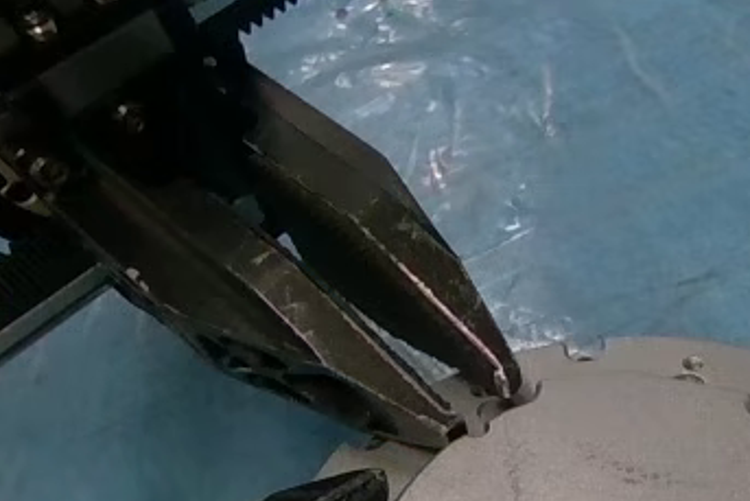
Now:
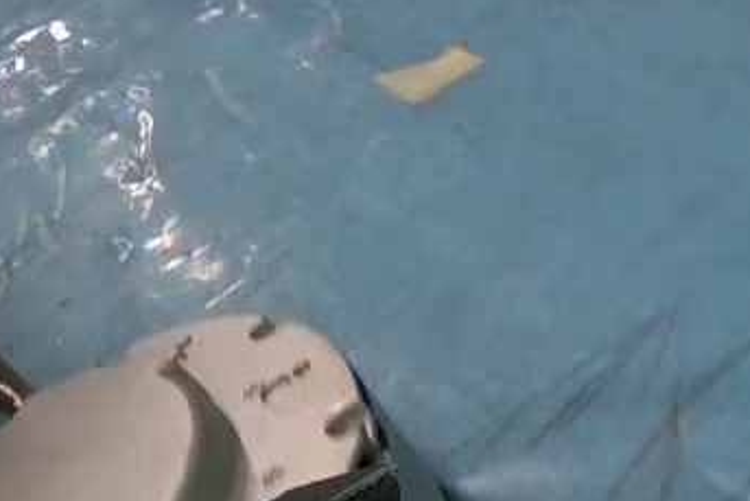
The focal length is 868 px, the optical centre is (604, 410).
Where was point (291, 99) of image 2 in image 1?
[718, 85]
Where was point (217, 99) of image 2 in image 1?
[630, 65]
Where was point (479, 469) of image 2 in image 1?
out of view
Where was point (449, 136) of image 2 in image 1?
out of view
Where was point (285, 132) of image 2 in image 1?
[711, 122]
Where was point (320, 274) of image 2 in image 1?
out of view
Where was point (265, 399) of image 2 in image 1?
moved
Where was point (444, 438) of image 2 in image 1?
out of view
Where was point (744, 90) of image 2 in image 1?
out of view
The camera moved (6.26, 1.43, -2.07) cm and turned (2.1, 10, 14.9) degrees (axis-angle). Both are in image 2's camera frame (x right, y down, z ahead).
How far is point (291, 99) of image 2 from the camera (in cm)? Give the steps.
Match in image 1: (718, 85)
Lens distortion: small
With the camera's turn undone = (718, 85) rotated by (-2.1, -10, -14.9) degrees = (485, 122)
Parallax in x = 485 - 291 = 194 px
Pixels from centre = 485 - 604 = -119 px
Depth = (focal length * move right - pixels from centre * move ahead) / parallax = (868 * 6.26 - (-119) * (-2.07)) / 194 = (5433.68 - 246.33) / 194 = 5187.35 / 194 = 26.7 cm
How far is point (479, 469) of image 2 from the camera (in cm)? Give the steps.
Match in image 1: out of view, so can't triangulate
Depth ~ 16.0 cm
